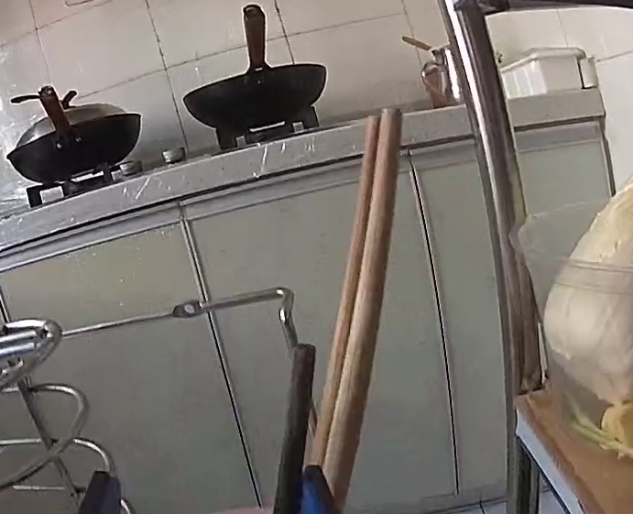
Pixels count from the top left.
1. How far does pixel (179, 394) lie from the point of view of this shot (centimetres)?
approx. 98.1 centimetres
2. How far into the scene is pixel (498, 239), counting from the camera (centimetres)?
approx. 48.1 centimetres
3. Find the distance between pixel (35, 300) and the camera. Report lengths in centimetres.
approx. 94.3 centimetres
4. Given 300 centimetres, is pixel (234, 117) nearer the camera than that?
yes
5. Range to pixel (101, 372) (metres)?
approx. 0.970 metres
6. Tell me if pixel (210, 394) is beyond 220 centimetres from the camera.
no
